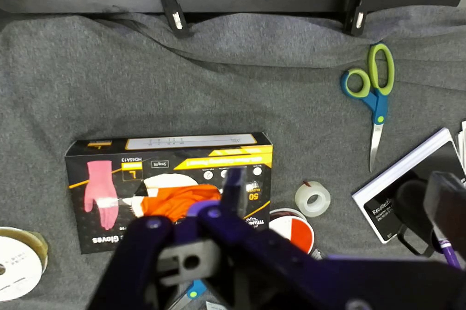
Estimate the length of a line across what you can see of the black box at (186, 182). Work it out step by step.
Physical span ≈ 24.1 cm
Edge pixels: (71, 198), (271, 171)
Apparent span = sqrt((271 - 71)^2 + (198 - 171)^2) = 202 px
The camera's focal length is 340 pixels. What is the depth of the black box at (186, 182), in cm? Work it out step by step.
Distance = focal length * physical span / apparent span = 340 * 24.1 / 202 = 40.6 cm
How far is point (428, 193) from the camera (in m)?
0.162
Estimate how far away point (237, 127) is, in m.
0.485
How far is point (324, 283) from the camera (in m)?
0.075
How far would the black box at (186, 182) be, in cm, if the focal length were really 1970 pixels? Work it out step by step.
Distance = focal length * physical span / apparent span = 1970 * 24.1 / 202 = 235.0 cm
